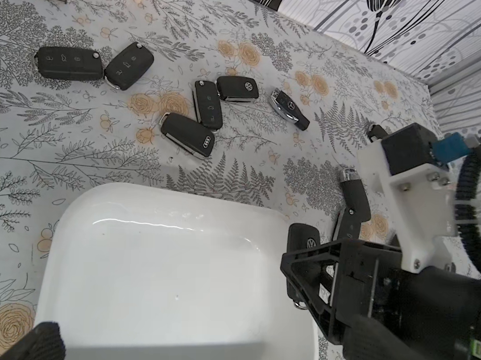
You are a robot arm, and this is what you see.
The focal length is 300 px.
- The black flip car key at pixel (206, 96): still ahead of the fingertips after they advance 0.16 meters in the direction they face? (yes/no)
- yes
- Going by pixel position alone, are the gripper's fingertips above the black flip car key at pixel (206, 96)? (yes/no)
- no
